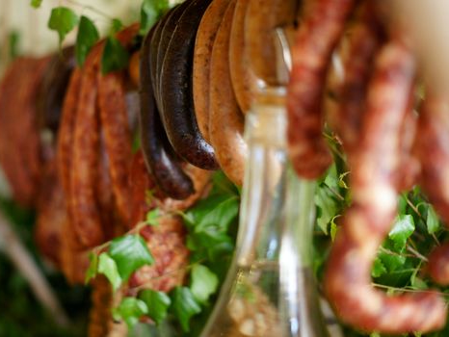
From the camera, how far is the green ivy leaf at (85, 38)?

121.4 cm or so.

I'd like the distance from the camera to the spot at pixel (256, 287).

It's roughly 76.8 cm from the lens.

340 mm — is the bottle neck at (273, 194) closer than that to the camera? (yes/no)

no

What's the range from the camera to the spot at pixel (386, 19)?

Roughly 64.1 cm.

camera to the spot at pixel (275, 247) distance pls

I'd say 75.5 cm.

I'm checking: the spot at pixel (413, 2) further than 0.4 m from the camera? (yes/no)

yes

